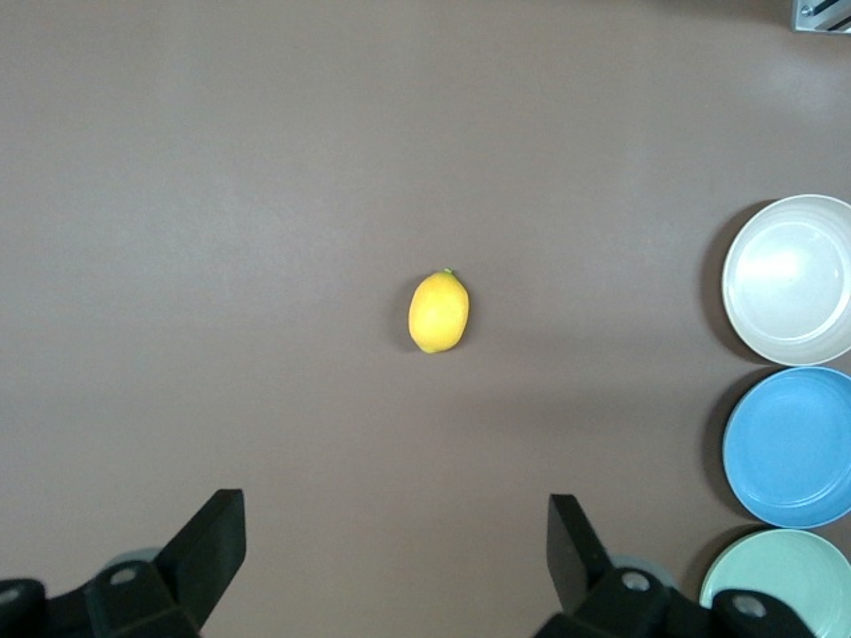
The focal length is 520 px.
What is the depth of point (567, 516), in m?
0.134
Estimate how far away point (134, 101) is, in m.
0.559
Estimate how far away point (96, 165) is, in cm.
56.2
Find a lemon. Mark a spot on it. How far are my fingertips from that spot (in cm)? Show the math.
Where the fingertips would meet: pixel (397, 519), depth: about 16.4 cm
Lemon: pixel (436, 311), depth: about 53.5 cm
Forward = object depth - fingertip depth = 53.5 - 16.4 = 37.1 cm
Right of the fingertips: about 1.8 cm
Down from the fingertips: about -7.6 cm
Distance = sqrt(forward^2 + right^2 + down^2) = sqrt(37.1^2 + 1.8^2 + (-7.6)^2) = 37.9 cm
